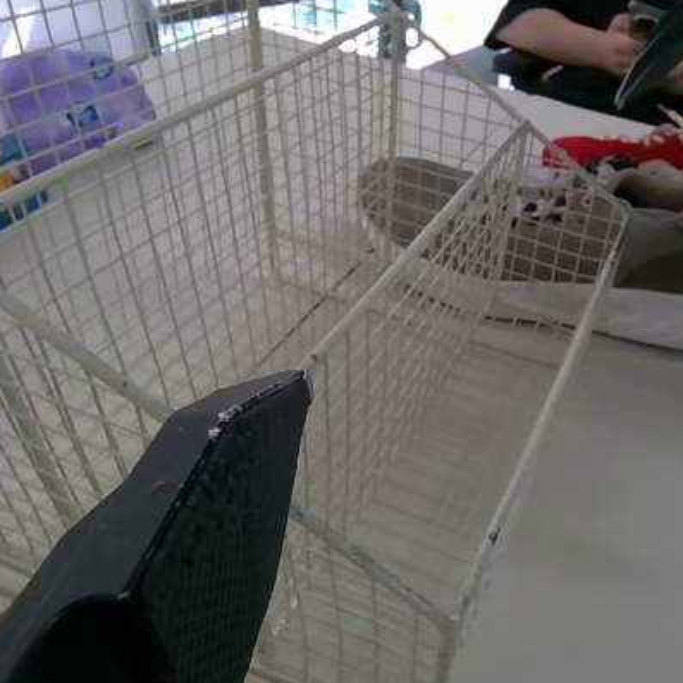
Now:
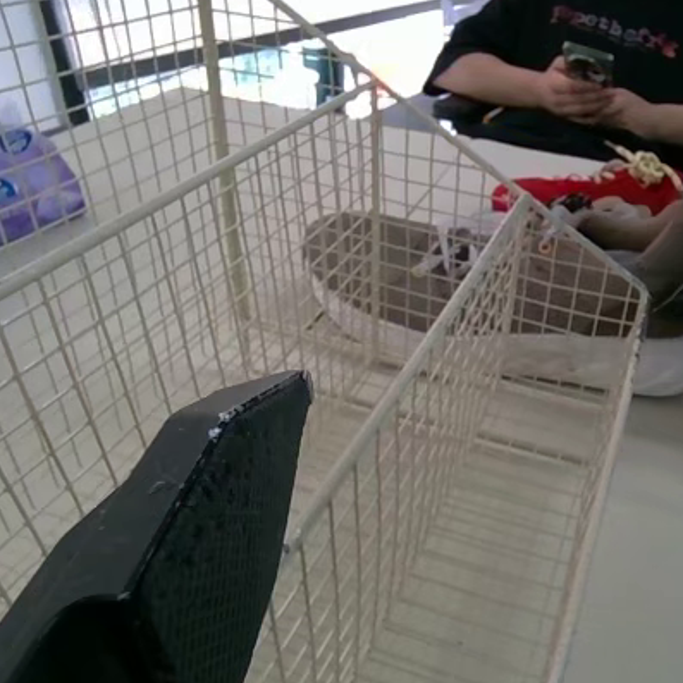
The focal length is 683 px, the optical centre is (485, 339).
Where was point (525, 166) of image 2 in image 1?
[578, 125]
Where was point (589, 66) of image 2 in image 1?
[652, 26]
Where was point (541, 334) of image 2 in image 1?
[573, 283]
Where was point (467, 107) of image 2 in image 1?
[526, 63]
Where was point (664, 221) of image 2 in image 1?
out of view
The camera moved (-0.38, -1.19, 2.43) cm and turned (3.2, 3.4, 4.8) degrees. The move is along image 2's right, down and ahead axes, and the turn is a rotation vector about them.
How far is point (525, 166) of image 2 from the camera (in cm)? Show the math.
In image 1: (578, 125)
Lens distortion: small
Without the rotation = (578, 125) rotated by (-3.2, -3.4, -4.8) degrees = (520, 162)
Shift in x = 520 − 525 = -5 px, too small to triangulate
Depth ≈ 70.7 cm
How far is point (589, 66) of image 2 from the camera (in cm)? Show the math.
In image 1: (652, 26)
Lens distortion: small
Without the rotation = (652, 26) rotated by (-3.2, -3.4, -4.8) degrees = (582, 64)
Shift in x = 582 − 589 = -7 px, too small to triangulate
Depth ≈ 98.5 cm
